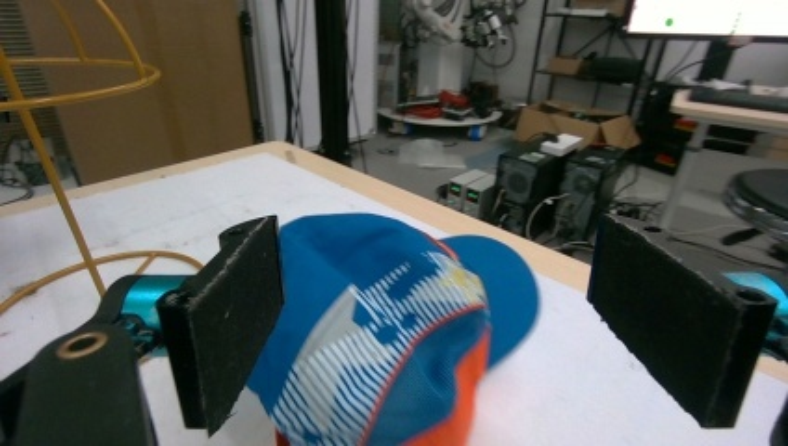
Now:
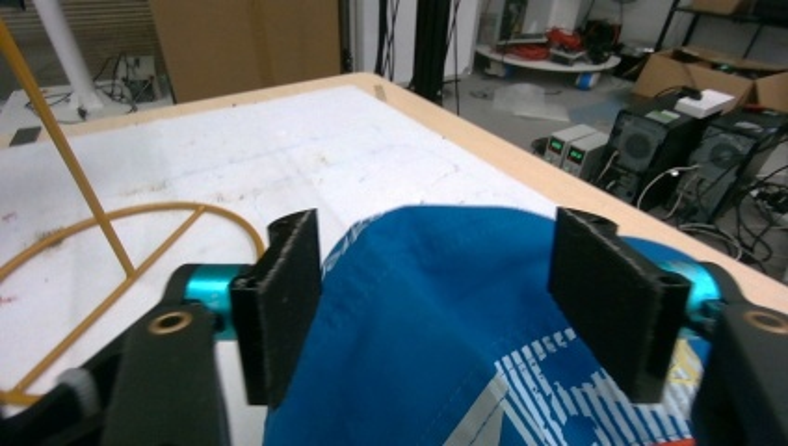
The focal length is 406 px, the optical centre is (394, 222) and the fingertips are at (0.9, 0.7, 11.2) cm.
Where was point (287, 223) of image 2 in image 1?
[240, 231]
